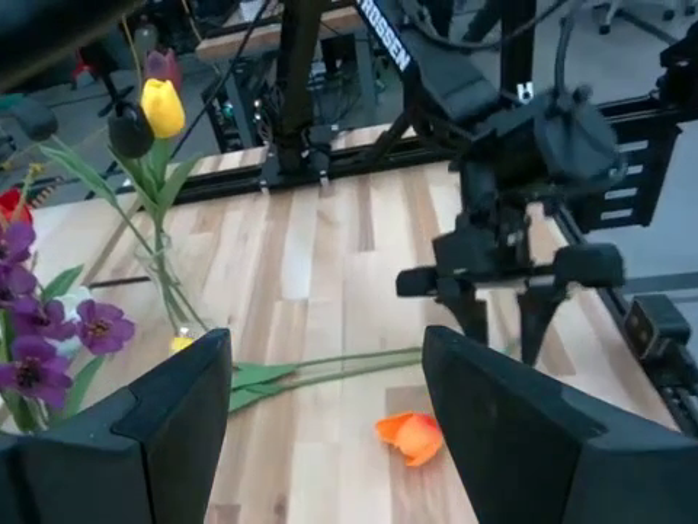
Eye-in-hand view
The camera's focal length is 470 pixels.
**Question:** Operator question: is the yellow tulip at (x=160, y=102) to the gripper's left in this view?
**Answer:** Yes

**Question:** The dark tulip at (x=128, y=125): does the gripper go up or down in its camera picture to point straight at it?
**Answer:** up

**Question:** Find the left/right offset of the dark tulip at (x=128, y=125) relative to the tips of the gripper. (in mm) Just the number. Use signs: + is right.
**Answer:** -130

**Question:** State the up/down offset of the yellow tulip at (x=160, y=102) from the gripper's pointing line in the gripper frame. (in mm) Just the number. Use signs: + is up.
**Answer:** 50

**Question:** How far forward, along the gripper's axis, is the yellow tulip at (x=160, y=102) from the tips of the jaws? (in mm) Just the number.
**Answer:** 296

